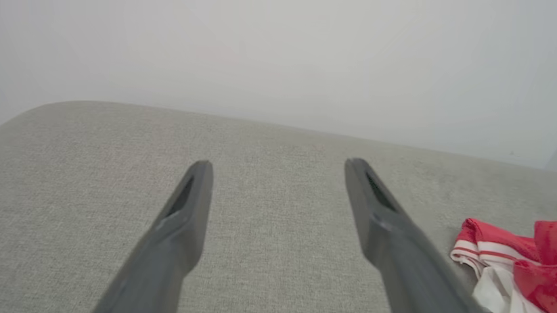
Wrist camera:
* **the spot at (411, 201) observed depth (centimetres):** 36
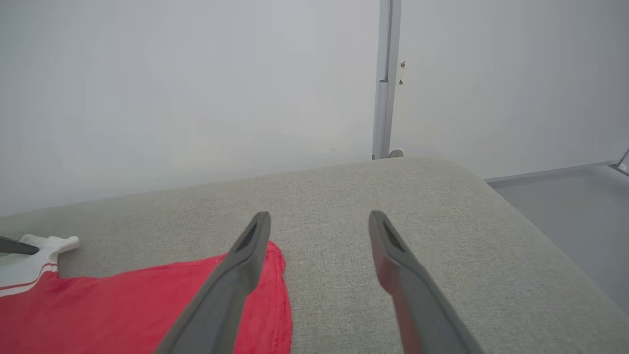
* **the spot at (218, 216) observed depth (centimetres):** 35
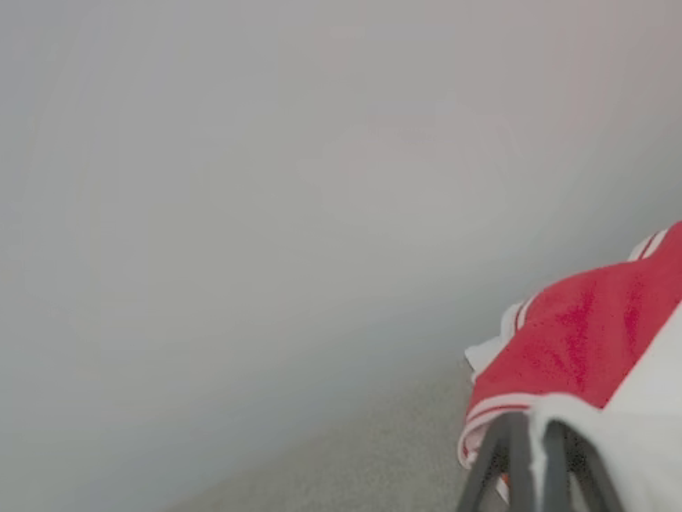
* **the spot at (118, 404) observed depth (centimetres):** 49
